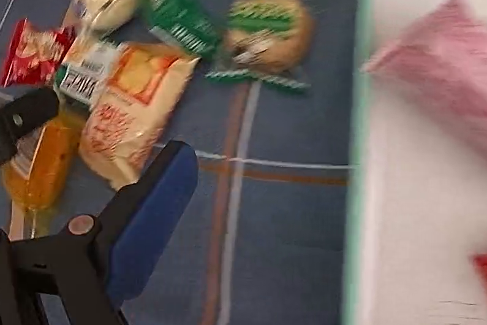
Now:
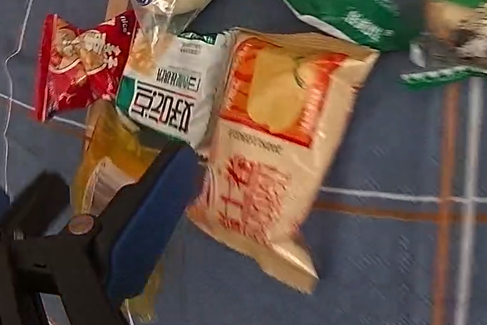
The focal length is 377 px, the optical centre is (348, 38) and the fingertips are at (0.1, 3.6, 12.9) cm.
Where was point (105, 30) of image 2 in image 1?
[56, 34]
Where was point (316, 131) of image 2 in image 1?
[153, 97]
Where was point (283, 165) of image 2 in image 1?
[131, 113]
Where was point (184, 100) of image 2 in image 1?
[92, 80]
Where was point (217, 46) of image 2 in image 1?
[118, 49]
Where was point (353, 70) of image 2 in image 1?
[180, 67]
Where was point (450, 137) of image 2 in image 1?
[234, 117]
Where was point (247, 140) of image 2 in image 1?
[114, 95]
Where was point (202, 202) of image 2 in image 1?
[84, 132]
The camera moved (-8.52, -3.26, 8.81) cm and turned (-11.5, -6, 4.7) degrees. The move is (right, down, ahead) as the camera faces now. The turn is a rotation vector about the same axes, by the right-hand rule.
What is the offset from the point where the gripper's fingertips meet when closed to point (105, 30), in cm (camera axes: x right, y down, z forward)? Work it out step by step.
Same point in image 1: (56, 34)
Lens distortion: too large to triangulate
Depth by eye ≈ 19.0 cm
Right of the camera ≈ -14.4 cm
Down from the camera ≈ -0.4 cm
Offset = (right, down, depth) - fingertips = (-14.4, -0.4, 19.0) - (0.1, 3.6, 12.9) = (-14.5, -4.0, 6.1) cm
Would the fingertips close on that exact spot? no
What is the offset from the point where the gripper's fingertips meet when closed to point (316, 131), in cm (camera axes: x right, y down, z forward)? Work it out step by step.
Same point in image 1: (153, 97)
Lens distortion: too large to triangulate
Depth by eye ≈ 13.6 cm
Right of the camera ≈ -1.2 cm
Down from the camera ≈ 3.5 cm
Offset = (right, down, depth) - fingertips = (-1.2, 3.5, 13.6) - (0.1, 3.6, 12.9) = (-1.3, -0.1, 0.7) cm
Would the fingertips close on that exact spot? maybe
